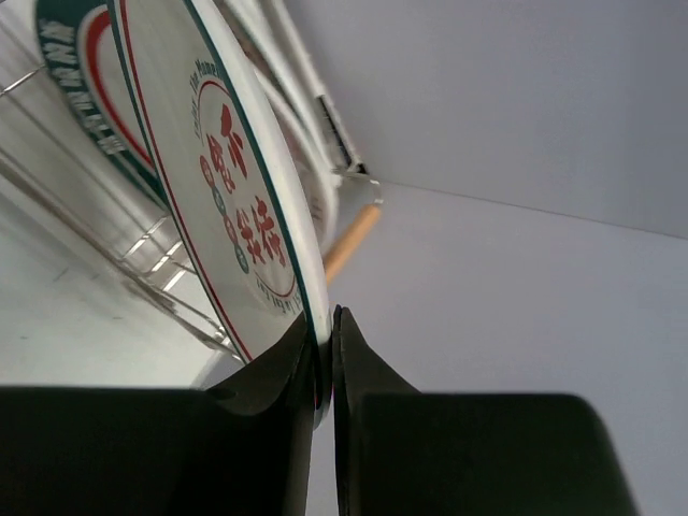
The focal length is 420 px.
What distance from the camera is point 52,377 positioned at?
35.0 centimetres

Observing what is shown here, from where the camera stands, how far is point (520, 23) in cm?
33.0

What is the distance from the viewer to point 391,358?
45.0cm

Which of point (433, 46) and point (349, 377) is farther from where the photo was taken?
point (433, 46)

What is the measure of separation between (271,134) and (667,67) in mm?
337

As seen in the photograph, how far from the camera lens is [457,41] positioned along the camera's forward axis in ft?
1.226

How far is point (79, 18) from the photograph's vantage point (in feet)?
0.699

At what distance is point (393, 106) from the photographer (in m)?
0.484

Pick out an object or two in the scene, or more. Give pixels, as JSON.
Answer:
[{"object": "plate", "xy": [216, 183]}]

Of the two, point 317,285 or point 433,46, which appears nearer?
point 317,285

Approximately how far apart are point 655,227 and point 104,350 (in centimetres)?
53.8

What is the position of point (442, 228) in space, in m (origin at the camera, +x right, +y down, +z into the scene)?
(0.121, -0.044, 0.521)

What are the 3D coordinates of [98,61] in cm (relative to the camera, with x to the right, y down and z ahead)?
(-14.2, -11.7, 24.1)

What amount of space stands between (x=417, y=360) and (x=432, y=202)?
0.216 meters

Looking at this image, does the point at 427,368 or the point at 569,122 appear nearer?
the point at 569,122

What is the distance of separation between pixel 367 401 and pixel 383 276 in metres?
0.481

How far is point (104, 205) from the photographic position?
0.329 metres

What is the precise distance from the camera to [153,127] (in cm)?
19.3
